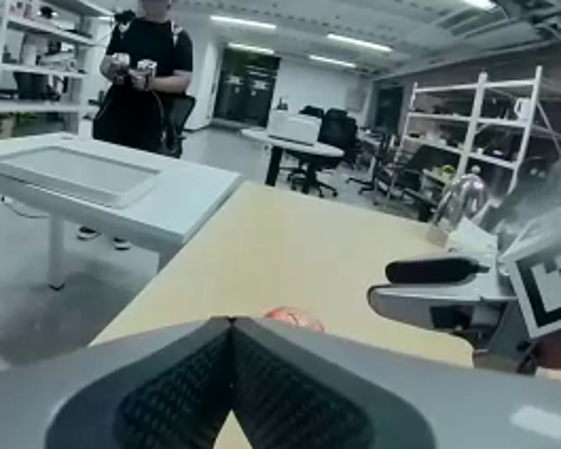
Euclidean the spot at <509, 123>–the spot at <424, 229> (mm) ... 2862
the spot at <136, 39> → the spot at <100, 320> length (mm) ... 1448
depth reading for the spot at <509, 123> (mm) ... 2912
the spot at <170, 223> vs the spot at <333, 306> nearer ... spot at <333, 306>
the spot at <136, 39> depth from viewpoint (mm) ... 1403
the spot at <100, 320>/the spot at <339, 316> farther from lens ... spot at <100, 320>
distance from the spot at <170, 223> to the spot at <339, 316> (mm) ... 358
